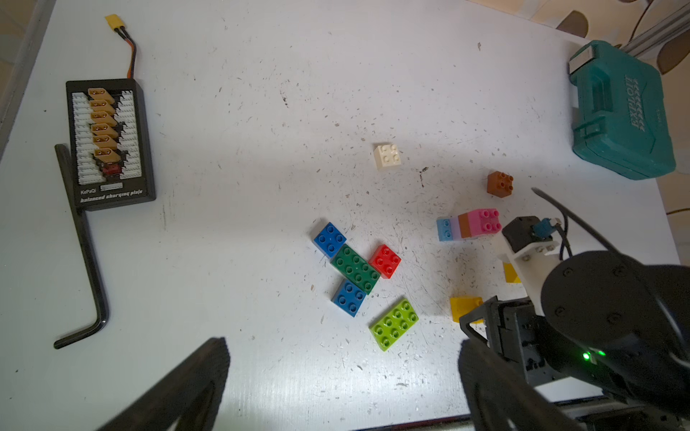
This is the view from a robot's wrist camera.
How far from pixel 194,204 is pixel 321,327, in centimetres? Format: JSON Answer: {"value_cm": 21.3}
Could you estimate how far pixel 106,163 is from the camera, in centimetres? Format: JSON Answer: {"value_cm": 26.6}
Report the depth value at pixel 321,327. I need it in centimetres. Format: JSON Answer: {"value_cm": 30.1}
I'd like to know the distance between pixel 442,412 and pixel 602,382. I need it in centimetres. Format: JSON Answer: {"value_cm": 18.5}
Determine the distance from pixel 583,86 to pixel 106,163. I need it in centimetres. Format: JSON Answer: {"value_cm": 81.7}
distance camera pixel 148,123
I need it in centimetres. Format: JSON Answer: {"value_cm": 30.5}
